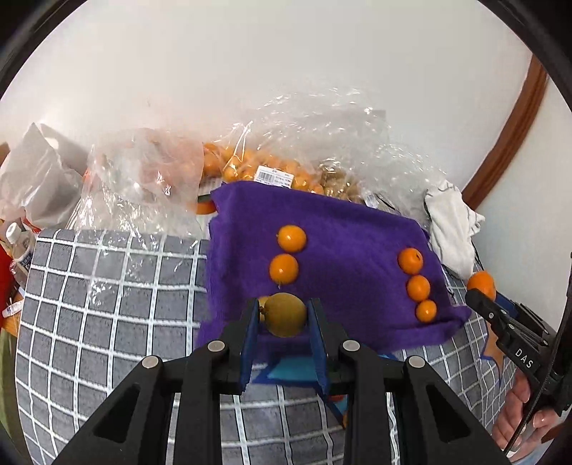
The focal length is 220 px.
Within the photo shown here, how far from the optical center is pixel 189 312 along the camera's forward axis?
19.7 cm

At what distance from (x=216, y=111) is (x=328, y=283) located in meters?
0.337

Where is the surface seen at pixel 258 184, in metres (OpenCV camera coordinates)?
(-0.033, -0.087, 0.291)

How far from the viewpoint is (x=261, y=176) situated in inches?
12.80

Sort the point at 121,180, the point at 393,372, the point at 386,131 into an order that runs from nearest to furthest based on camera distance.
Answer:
the point at 393,372, the point at 121,180, the point at 386,131

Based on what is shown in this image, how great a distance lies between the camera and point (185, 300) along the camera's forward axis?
0.667 feet

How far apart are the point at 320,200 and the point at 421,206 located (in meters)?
0.304

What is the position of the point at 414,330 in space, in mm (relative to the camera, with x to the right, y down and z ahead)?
(159, 98, 216)

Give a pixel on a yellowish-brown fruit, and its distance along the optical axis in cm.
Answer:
[285, 314], 11.3 cm

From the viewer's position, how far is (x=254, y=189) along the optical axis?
0.285 metres

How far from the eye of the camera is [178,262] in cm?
22.6

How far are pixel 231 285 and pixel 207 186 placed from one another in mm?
192

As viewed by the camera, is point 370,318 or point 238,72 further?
point 238,72

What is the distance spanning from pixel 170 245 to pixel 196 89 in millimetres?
271

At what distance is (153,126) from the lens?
31.1 cm

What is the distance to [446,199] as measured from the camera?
379 millimetres

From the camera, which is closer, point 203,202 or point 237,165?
point 203,202

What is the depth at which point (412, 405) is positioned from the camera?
46mm
